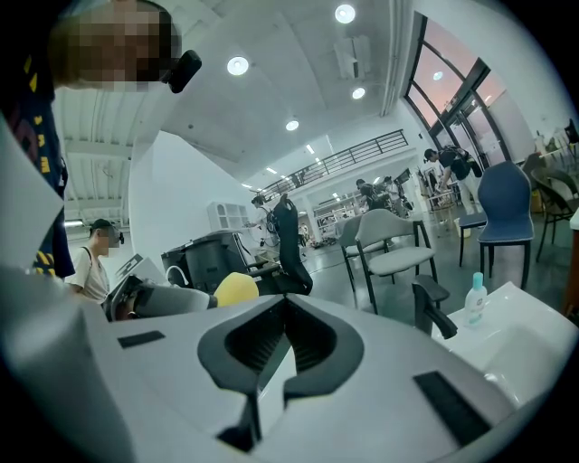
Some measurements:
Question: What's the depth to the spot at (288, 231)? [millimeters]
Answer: 1004 millimeters

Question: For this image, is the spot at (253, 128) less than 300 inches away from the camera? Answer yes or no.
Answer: Yes

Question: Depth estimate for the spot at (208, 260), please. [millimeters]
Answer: 1157 millimeters

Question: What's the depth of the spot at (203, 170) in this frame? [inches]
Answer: 105.3 inches

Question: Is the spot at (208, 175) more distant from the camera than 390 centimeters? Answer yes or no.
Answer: No

